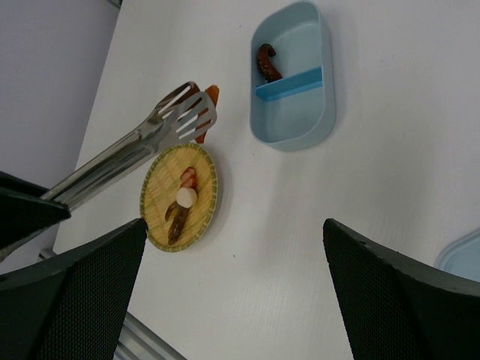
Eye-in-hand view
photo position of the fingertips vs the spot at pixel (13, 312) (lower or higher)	higher
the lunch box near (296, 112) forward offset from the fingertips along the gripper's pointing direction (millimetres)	240
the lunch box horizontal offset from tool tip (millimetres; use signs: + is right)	+79
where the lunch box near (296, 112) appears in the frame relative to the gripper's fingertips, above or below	above
